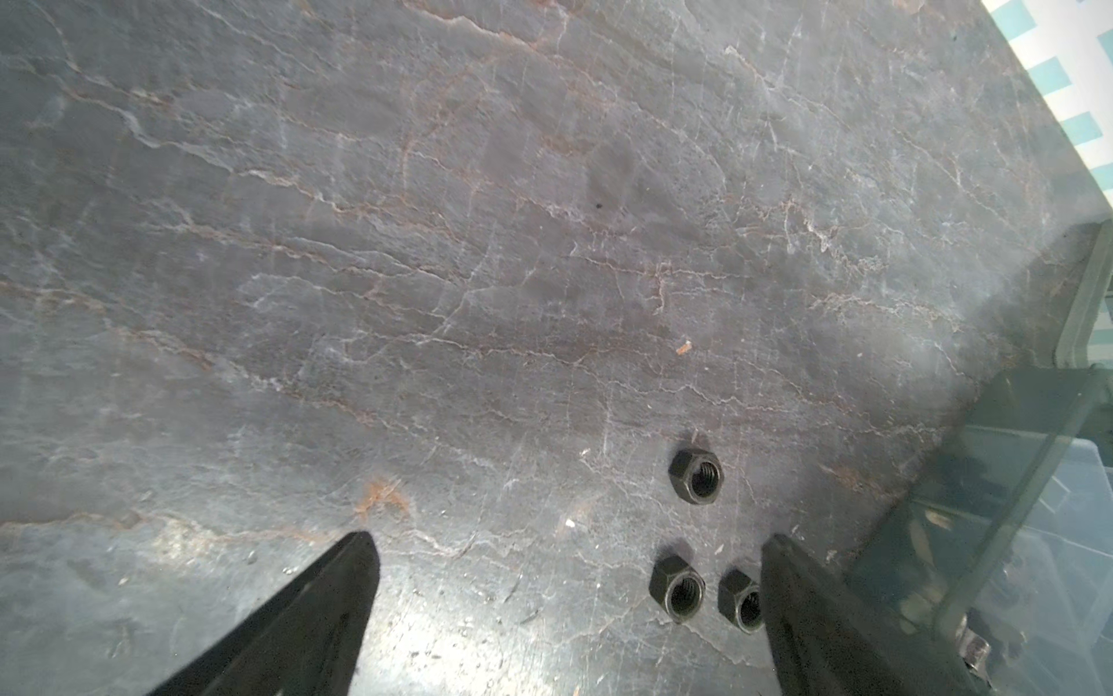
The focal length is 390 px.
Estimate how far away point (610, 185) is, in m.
0.174
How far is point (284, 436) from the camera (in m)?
0.130
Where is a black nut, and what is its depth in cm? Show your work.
Location: (678, 586)
Edges: (659, 603), (695, 571)
Size in the image = √((695 - 659)² + (603 - 571)²) = 48 px
Physical size ≈ 2.0 cm
Depth = focal length × physical size / size in the image = 390 × 2.0 / 48 = 16.2 cm
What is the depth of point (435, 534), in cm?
14.5
